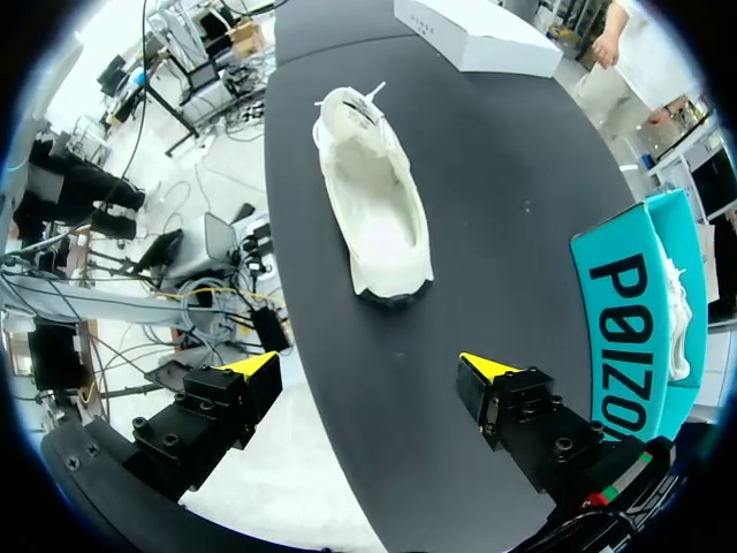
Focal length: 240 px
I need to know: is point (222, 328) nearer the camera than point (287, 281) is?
No
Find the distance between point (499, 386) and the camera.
About 6.7 centimetres
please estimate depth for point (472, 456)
About 23.9 centimetres
